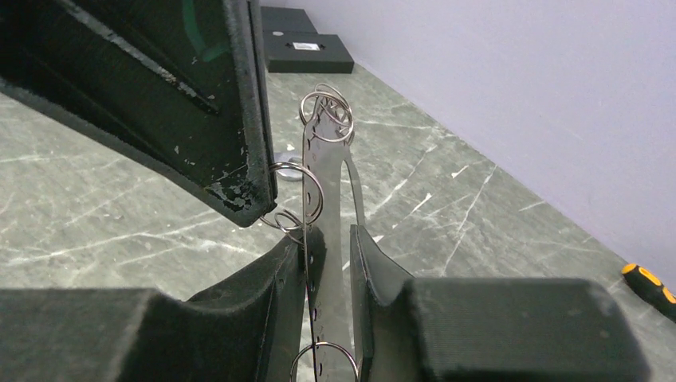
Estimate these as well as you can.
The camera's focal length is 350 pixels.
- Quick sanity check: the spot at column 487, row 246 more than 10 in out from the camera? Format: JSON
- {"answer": true}
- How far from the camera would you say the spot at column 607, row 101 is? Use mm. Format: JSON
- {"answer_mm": 442}
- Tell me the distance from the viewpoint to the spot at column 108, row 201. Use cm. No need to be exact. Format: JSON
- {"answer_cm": 37}
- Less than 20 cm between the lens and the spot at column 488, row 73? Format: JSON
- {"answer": false}
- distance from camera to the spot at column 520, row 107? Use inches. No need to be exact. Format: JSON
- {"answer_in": 20}
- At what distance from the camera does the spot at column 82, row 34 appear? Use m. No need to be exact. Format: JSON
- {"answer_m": 0.08}
